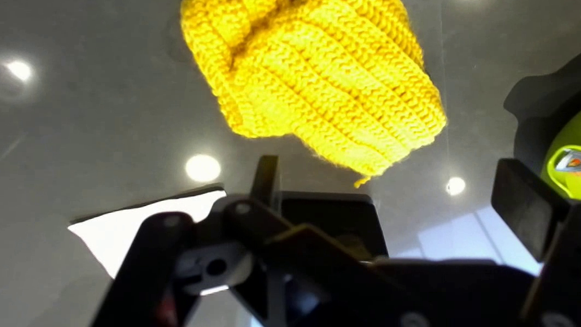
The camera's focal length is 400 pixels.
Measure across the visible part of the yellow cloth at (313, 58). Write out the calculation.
True size ≈ 15.6 cm
Opposite edges: (220, 107), (406, 11)
Apparent size = √((406 - 220)² + (107 - 11)²) = 209 px
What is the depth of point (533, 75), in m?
0.345
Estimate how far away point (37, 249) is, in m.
0.425
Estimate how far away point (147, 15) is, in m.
0.302
